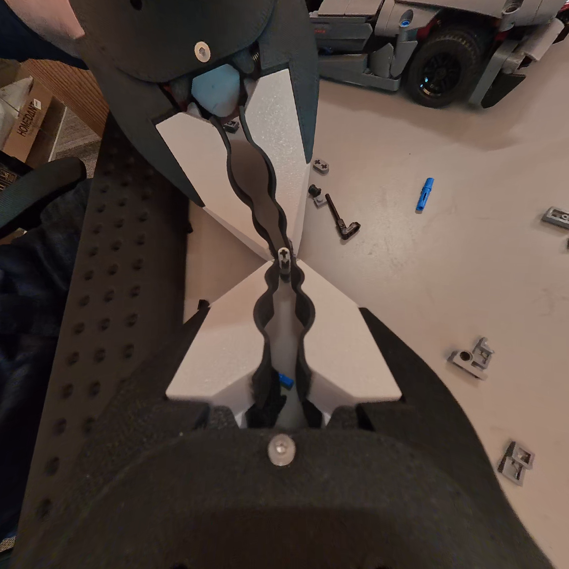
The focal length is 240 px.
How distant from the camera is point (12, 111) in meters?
1.497

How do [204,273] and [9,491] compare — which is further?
[9,491]

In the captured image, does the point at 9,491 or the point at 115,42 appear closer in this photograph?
the point at 115,42

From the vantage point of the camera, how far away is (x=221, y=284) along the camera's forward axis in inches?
7.30

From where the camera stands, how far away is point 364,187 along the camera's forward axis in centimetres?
18.2

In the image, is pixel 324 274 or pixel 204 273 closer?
pixel 324 274

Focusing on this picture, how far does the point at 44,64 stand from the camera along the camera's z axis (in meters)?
0.442

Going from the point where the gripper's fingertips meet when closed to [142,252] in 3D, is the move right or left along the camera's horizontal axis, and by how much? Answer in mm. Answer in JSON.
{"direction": "left", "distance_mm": 111}

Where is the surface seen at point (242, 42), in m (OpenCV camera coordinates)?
(-0.016, -0.095, 0.094)

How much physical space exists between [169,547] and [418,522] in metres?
0.041

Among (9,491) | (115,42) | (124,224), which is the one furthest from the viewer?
(9,491)

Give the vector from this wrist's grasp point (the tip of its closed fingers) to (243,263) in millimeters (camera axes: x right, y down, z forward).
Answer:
(-33, -1, 34)

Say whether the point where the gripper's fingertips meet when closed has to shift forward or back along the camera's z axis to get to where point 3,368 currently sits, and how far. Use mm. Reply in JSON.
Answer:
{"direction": "forward", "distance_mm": 54}

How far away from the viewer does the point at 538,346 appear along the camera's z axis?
12.7 cm

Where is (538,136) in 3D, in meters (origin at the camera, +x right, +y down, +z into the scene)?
(0.171, -0.100, 0.161)

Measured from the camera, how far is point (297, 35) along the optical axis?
99 mm

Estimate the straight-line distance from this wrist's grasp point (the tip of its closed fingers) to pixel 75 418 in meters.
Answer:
0.172

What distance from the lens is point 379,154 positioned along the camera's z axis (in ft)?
0.614

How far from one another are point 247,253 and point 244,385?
0.133m

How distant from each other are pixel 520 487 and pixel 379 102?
10.51 inches

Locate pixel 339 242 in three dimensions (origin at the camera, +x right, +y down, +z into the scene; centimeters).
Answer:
(4.0, -3.0, 17.3)

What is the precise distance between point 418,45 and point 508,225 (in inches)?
5.63

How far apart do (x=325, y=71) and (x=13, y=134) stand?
2234mm

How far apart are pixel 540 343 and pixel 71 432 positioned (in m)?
0.283

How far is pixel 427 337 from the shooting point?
0.463ft

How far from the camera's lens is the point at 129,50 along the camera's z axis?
90 mm

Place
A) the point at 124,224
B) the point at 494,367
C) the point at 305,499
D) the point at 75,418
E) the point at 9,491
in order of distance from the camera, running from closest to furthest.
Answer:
the point at 305,499, the point at 494,367, the point at 75,418, the point at 124,224, the point at 9,491
